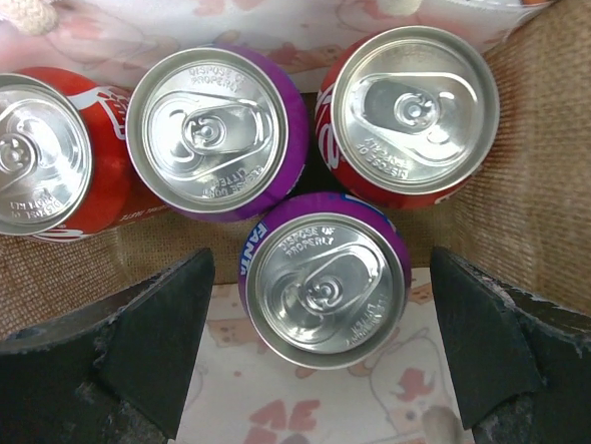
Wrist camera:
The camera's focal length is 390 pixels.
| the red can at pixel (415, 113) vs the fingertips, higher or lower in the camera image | Higher |
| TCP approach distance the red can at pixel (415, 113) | 1.9 cm |
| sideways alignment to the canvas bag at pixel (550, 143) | Right: 6.3 cm |
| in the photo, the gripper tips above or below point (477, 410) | Above |
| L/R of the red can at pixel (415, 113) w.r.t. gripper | Right |
